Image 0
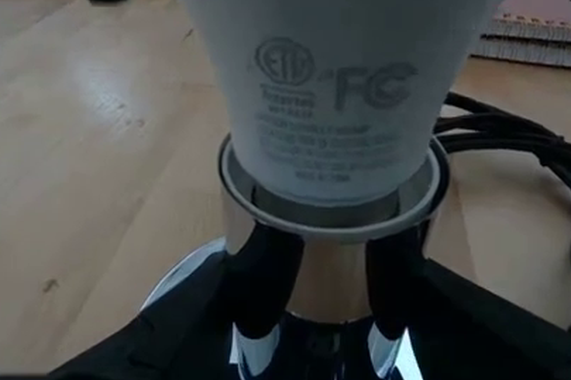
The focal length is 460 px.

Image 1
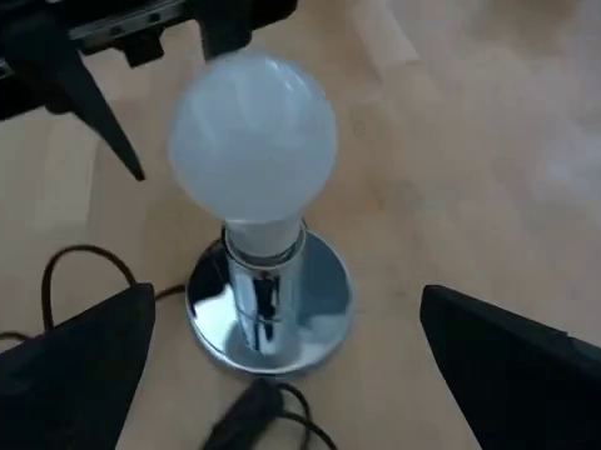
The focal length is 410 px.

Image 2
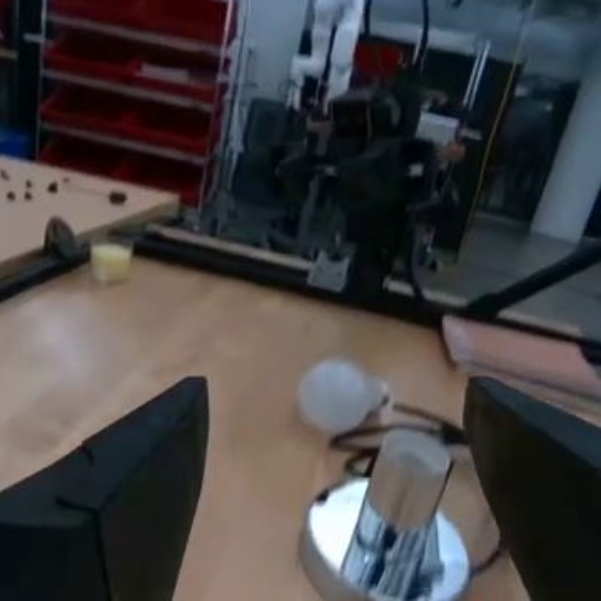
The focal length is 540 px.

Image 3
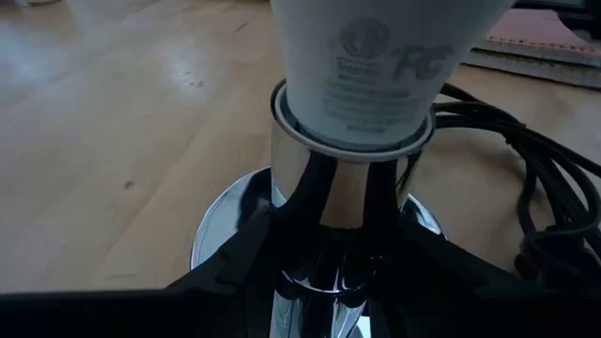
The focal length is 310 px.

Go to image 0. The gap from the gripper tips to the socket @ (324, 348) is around 2.1 cm.
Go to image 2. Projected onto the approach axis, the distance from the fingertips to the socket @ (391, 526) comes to 14.4 cm.
